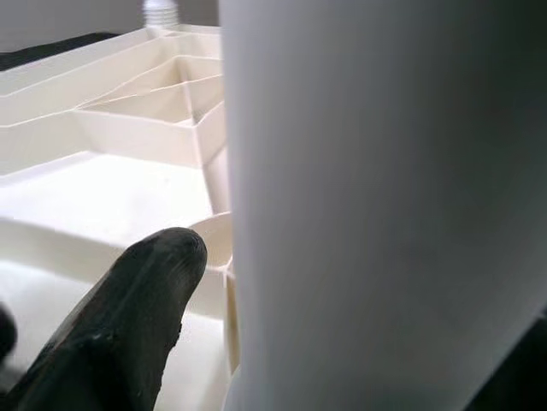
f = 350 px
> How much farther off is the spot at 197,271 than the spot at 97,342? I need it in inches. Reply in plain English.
That's about 1 inch.
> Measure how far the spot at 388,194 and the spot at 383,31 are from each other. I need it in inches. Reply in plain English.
I'd say 1 inch.
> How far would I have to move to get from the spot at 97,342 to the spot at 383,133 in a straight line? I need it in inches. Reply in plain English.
I'd say 2 inches.
